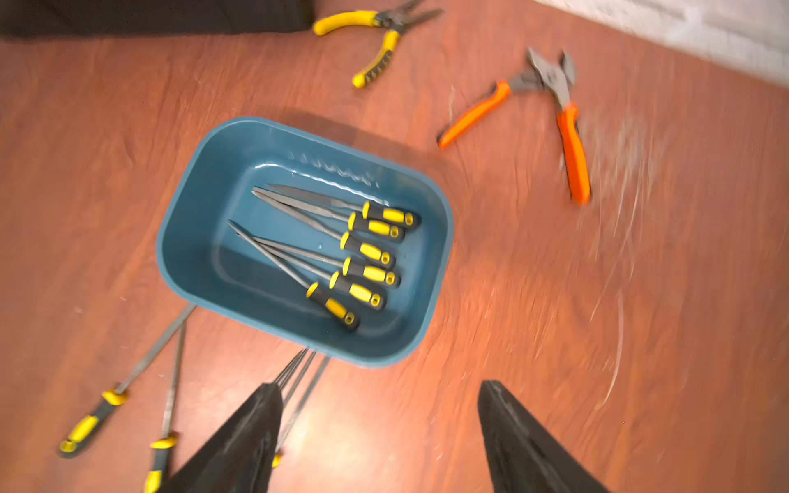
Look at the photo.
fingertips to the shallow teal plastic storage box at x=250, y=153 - 28 centimeters
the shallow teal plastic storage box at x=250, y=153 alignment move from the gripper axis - left 14 centimeters and up 4 centimeters
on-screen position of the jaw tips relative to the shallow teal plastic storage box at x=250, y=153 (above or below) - below
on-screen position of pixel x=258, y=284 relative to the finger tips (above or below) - above
